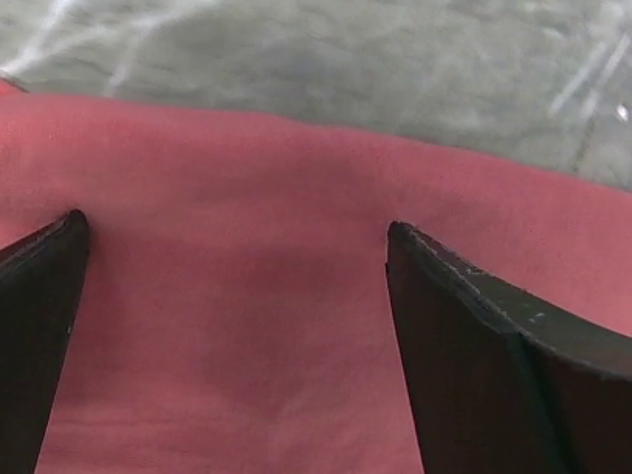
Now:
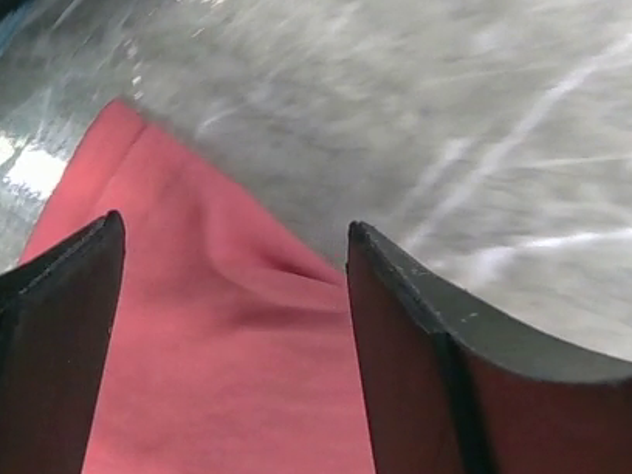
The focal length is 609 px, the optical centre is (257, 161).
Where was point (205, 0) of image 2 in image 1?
out of view
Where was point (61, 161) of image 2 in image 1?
out of view
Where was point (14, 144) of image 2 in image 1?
out of view
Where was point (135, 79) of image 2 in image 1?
out of view
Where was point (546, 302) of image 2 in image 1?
[326, 4]
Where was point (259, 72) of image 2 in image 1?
out of view
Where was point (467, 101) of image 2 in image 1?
out of view
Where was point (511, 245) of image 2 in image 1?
out of view
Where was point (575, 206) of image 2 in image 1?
out of view
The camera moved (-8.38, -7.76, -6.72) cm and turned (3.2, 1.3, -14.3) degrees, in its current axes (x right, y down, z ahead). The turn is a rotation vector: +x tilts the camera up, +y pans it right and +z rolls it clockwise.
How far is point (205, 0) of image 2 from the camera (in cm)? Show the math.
In image 1: out of view, so can't triangulate
Estimated depth ≈ 18.6 cm
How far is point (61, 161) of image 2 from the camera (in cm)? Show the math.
In image 1: out of view, so can't triangulate
Estimated depth ≈ 19.1 cm
